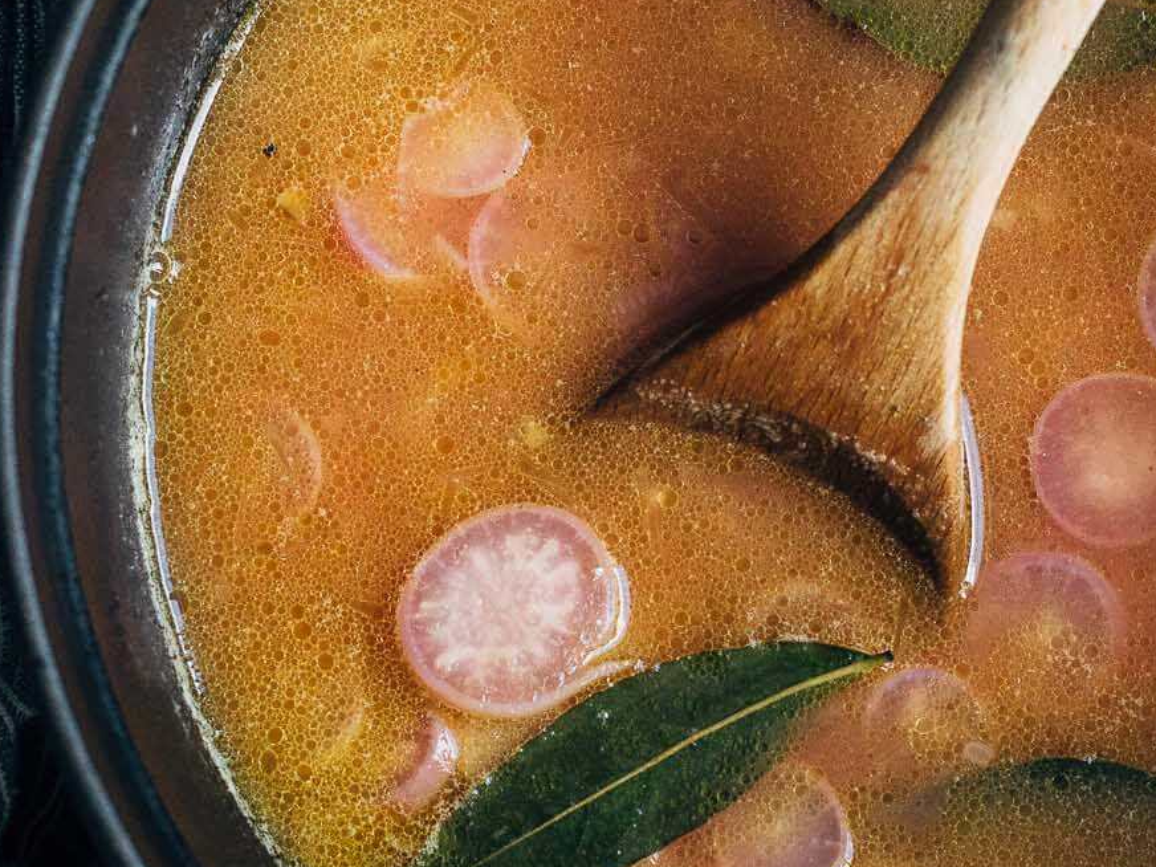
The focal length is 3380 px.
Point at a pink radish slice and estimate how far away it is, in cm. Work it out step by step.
Pixel: (511, 610)
Endpoints: (408, 664), (611, 556)
Size in pixels = sqrt((611 - 408)^2 + (664 - 556)^2) = 230 px
Actual size: about 3.3 cm
Distance = focal length * actual size / size in pixels = 3380 * 3.3 / 230 = 48.5 cm
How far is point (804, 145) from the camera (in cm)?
49.9
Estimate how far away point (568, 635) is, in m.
0.48
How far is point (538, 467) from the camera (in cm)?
48.9
